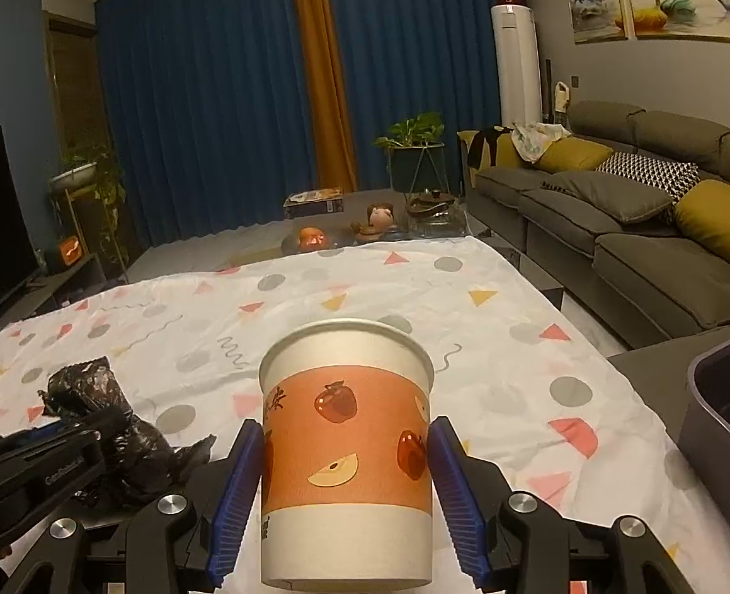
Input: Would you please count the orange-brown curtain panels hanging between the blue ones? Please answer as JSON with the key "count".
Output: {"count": 1}
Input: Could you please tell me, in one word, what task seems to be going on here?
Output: Grasping
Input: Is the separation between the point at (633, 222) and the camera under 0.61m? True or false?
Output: false
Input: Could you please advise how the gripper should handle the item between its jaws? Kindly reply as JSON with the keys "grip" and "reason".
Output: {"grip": "gentle, even pressure from both sides", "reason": "it looks like a thin paper cup that could be crushed"}
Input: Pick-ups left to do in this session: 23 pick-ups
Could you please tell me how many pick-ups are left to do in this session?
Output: 23 pick-ups
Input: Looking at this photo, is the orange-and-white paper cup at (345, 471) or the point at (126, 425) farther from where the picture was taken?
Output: point at (126, 425)
